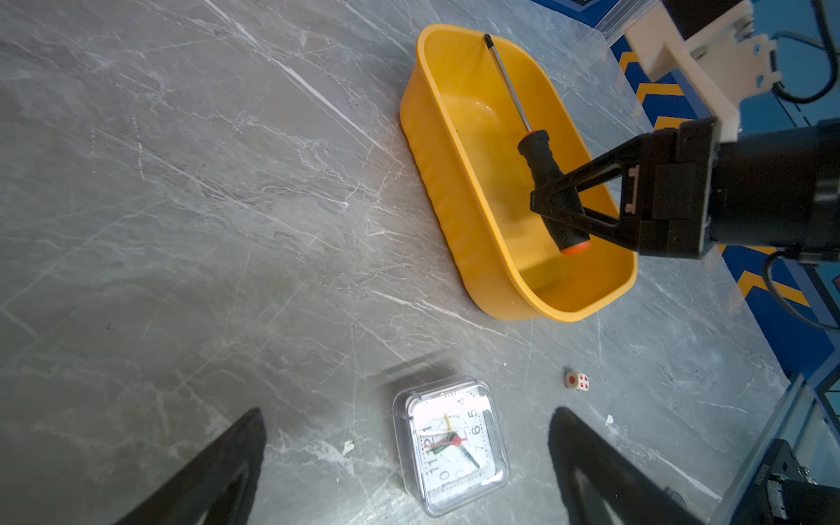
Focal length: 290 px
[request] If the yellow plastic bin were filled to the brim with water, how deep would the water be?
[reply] Approx. 0.06 metres
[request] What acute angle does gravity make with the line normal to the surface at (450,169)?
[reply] Approx. 86 degrees
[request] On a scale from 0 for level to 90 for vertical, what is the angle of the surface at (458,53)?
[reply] Approx. 79 degrees
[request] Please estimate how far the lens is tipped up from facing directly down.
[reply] Approx. 34 degrees
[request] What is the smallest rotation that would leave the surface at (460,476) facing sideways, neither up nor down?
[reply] Approx. 77 degrees
